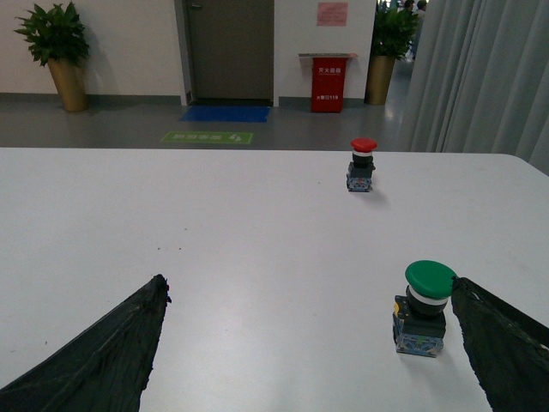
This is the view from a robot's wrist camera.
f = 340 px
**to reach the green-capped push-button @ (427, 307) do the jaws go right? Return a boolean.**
True

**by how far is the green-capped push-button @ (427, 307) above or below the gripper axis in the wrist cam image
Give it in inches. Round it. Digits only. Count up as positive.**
-4

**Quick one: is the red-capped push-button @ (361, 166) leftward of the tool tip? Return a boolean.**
False

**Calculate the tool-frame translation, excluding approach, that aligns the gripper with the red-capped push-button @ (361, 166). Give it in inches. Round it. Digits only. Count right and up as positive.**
(5, -5)

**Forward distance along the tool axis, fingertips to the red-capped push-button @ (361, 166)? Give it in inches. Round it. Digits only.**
15

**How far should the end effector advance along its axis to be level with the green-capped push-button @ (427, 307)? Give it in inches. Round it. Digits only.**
4

